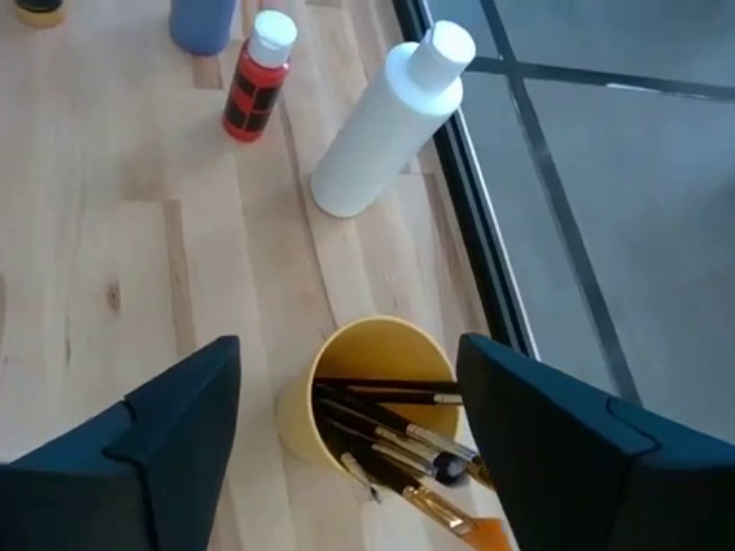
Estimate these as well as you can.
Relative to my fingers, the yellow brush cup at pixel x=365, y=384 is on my right.
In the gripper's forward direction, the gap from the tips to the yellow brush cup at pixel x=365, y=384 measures sixteen centimetres.
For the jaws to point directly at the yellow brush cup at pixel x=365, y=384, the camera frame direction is down.
